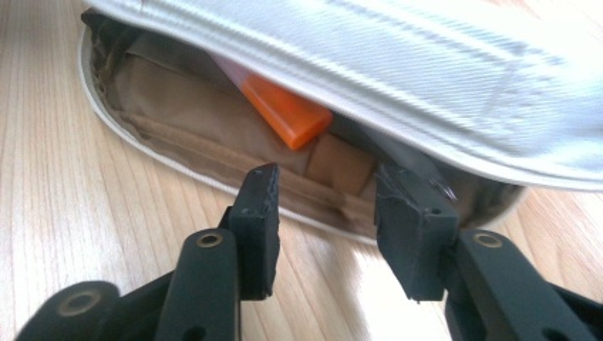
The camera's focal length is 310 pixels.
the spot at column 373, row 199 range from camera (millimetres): 138
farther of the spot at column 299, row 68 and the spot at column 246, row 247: spot at column 299, row 68
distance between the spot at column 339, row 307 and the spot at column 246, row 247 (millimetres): 73
